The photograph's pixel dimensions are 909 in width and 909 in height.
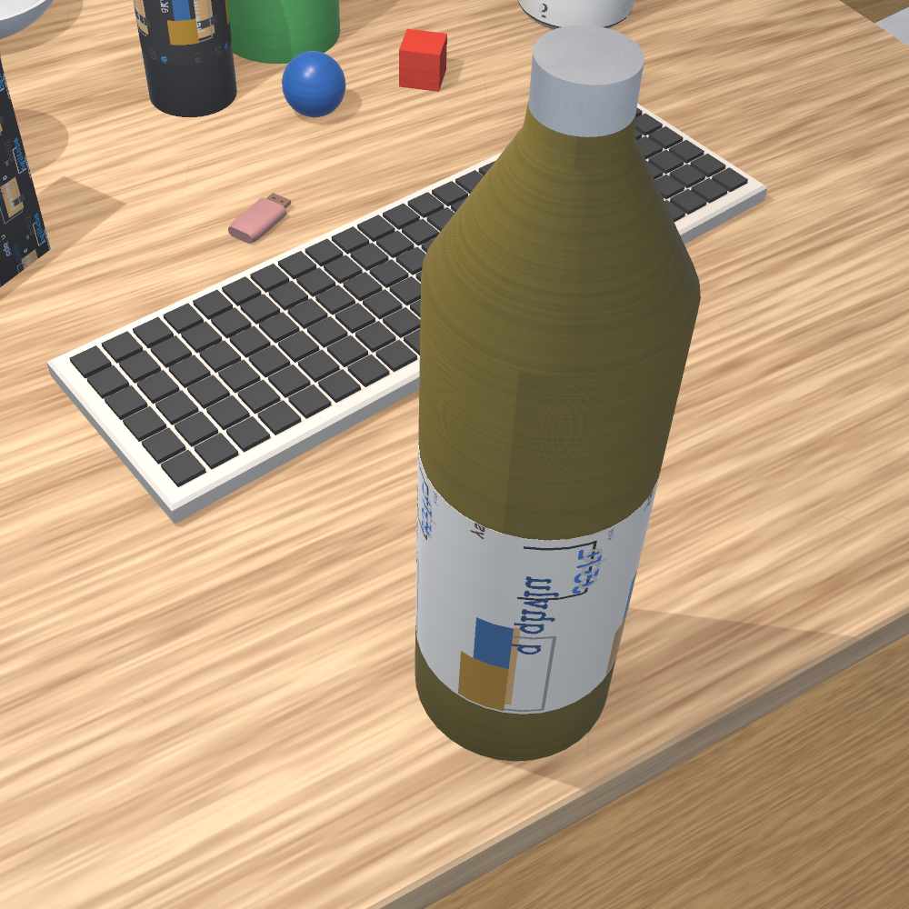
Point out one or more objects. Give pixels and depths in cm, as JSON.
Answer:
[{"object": "cube", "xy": [423, 60], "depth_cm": 86.6}, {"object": "plug", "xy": [259, 218], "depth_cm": 76.8}]

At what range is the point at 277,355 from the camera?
0.677 meters

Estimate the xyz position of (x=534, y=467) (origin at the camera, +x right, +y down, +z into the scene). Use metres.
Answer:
(0.025, 0.004, 0.398)

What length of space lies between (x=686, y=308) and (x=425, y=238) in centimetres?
38.6

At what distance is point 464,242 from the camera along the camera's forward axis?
0.373 m

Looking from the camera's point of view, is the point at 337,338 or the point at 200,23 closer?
the point at 337,338

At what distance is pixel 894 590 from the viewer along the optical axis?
607mm

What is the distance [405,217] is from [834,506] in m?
0.304

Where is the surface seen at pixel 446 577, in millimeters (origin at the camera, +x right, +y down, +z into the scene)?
(-3, 46, 465)

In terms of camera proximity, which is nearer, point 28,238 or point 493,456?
point 493,456

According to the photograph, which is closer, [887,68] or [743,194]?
[743,194]

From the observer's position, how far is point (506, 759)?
0.540m

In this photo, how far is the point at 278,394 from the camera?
66.2cm

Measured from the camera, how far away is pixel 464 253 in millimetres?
372

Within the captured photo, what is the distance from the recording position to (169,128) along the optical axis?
84.3cm

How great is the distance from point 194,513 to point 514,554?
242 millimetres

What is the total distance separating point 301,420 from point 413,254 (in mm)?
144

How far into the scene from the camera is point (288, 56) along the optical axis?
897 millimetres
